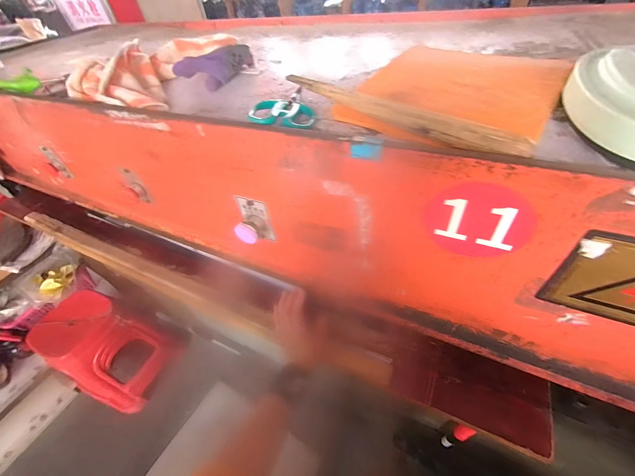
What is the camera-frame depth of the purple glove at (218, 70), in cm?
49.2
